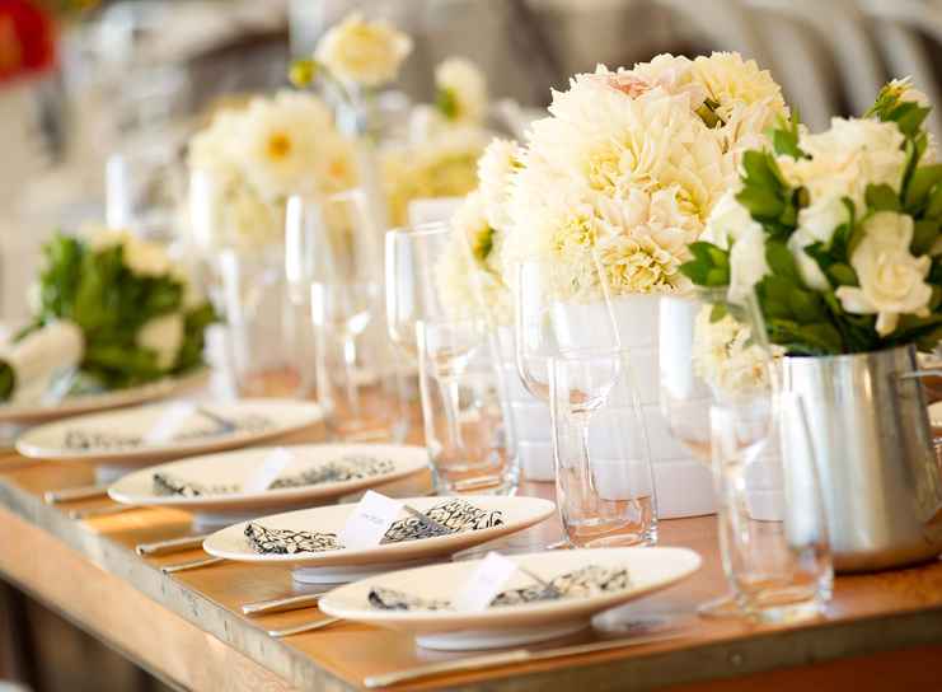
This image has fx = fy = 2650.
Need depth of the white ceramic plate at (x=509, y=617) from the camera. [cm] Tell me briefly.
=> Estimated at 174 cm.
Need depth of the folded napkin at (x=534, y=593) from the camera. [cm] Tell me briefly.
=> I'd say 182 cm.
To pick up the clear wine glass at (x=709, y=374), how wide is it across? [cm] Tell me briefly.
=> 8 cm, roughly.
